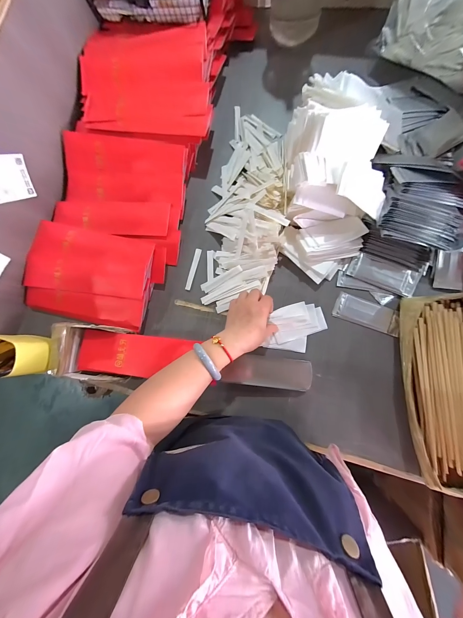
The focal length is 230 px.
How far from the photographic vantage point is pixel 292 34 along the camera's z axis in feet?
1.72

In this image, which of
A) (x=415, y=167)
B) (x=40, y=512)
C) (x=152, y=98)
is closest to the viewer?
(x=40, y=512)

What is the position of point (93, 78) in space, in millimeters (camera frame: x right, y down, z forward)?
(-303, -505, 506)

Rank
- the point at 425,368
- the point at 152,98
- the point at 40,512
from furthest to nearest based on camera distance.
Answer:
the point at 152,98, the point at 425,368, the point at 40,512

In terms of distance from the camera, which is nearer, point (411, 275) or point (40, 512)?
point (40, 512)

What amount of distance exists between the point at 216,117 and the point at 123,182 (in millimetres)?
265

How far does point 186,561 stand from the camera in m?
0.17

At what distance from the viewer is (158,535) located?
179 millimetres

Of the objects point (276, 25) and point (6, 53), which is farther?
point (276, 25)

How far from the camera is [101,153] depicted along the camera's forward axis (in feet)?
1.66

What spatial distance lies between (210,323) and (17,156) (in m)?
0.49

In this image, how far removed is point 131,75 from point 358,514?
831mm

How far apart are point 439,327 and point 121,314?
0.56 metres

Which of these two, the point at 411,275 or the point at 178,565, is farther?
the point at 411,275

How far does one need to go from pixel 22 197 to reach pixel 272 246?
511 millimetres

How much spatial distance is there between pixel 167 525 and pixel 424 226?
21.13 inches

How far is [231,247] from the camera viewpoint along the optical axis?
18.67 inches

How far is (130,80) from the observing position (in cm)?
49.4

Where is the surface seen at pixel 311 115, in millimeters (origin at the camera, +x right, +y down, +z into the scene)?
(118, -284, 340)

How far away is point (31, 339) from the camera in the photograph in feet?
1.38

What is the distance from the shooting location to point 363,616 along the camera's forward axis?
0.557 feet

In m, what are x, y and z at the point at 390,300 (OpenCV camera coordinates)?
(0.303, -0.017, 0.439)

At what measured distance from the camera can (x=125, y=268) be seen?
1.523 ft
